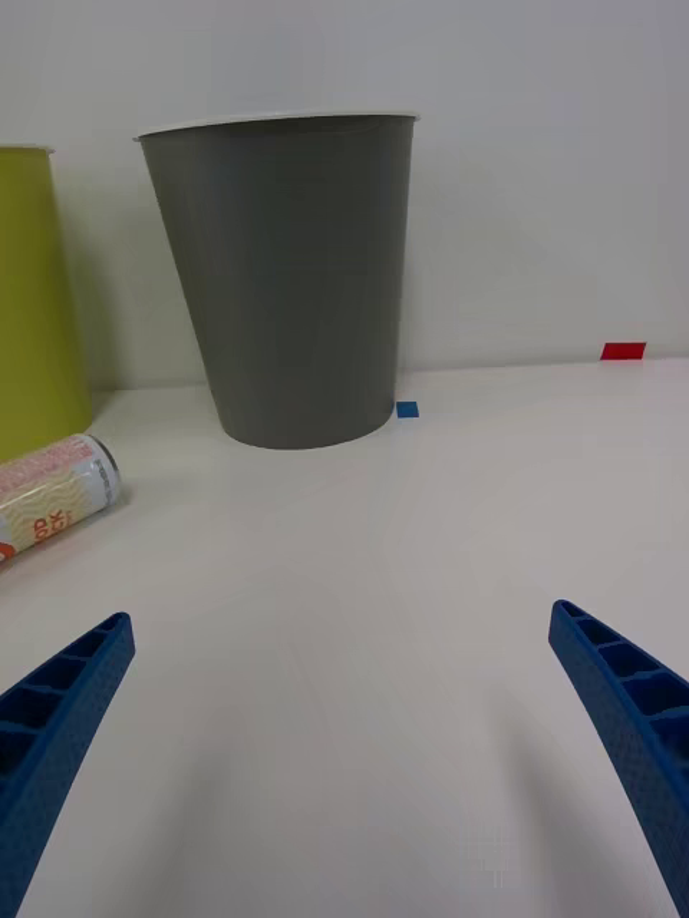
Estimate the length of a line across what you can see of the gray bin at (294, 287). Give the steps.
True size ~ 22.8 cm
Edges: (276, 117), (285, 450)
Size in the image = sqrt((285 - 276)**2 + (450 - 117)**2) = 333 px
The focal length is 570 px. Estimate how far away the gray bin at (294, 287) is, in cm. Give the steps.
Distance = focal length * true size / size in the image = 570 * 22.8 / 333 = 39.0 cm
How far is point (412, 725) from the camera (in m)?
0.222
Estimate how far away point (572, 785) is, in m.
0.196
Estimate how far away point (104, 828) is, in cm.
19.3
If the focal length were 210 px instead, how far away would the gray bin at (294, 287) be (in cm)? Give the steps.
Distance = focal length * true size / size in the image = 210 * 22.8 / 333 = 14.4 cm
